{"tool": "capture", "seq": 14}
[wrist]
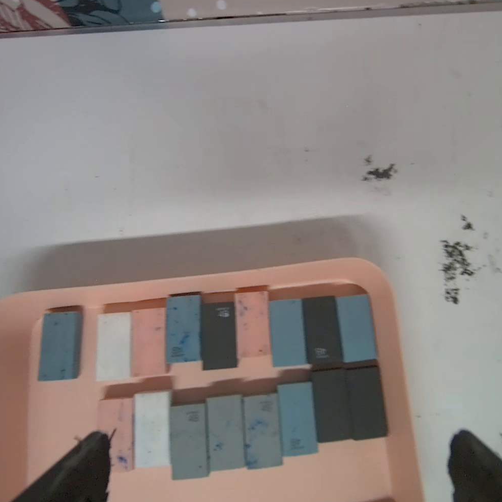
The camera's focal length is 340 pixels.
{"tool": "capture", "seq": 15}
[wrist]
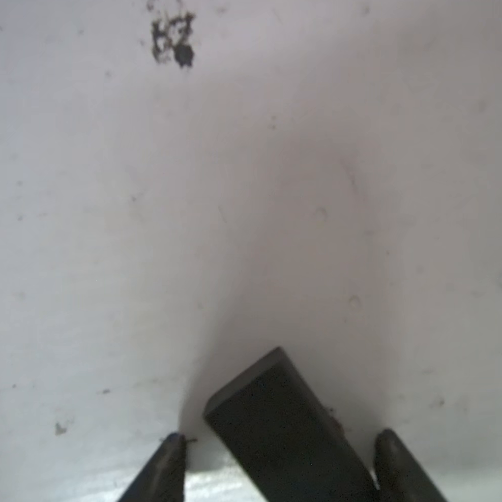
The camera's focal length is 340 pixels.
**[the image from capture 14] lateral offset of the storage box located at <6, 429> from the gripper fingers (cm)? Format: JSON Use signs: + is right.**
{"right_cm": -18.1}

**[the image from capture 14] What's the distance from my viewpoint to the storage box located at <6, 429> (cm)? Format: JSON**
{"result_cm": 22.4}

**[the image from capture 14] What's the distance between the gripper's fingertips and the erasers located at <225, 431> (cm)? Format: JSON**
{"result_cm": 15.7}

